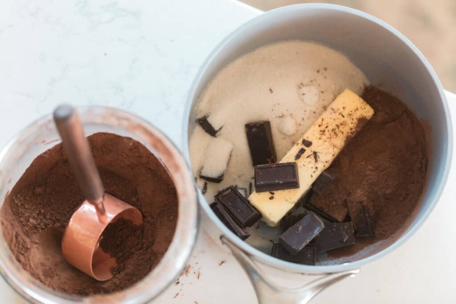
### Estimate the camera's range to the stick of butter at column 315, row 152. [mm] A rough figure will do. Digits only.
511

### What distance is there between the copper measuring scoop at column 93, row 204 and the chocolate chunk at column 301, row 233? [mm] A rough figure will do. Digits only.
149

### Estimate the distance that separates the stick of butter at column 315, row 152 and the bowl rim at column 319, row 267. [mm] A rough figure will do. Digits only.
103

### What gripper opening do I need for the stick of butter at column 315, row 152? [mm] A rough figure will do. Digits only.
29

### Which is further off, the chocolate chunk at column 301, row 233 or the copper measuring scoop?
chocolate chunk

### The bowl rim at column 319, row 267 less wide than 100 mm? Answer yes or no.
No.

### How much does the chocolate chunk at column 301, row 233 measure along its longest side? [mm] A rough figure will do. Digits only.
32

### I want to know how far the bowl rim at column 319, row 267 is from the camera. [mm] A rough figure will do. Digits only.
438

